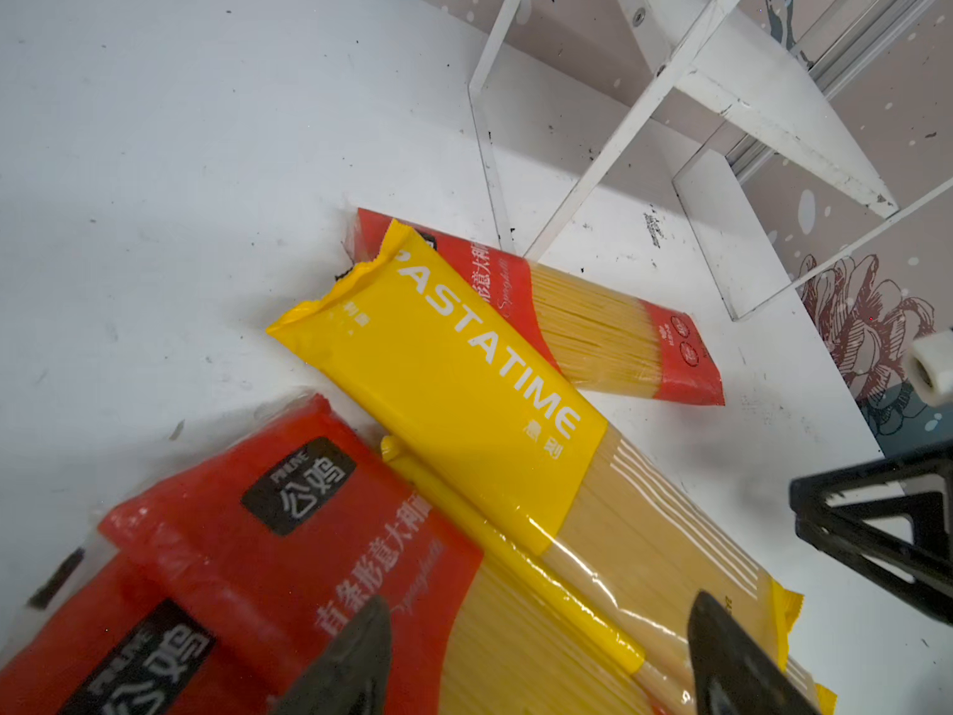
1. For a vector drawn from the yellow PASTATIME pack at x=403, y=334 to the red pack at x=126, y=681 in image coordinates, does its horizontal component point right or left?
Left
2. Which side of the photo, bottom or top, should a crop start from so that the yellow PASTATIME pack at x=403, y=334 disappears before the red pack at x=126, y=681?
Top
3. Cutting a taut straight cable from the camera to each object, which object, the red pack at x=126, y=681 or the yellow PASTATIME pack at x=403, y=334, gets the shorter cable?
The red pack
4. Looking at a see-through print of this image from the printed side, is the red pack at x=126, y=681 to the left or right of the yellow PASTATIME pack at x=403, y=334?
Left
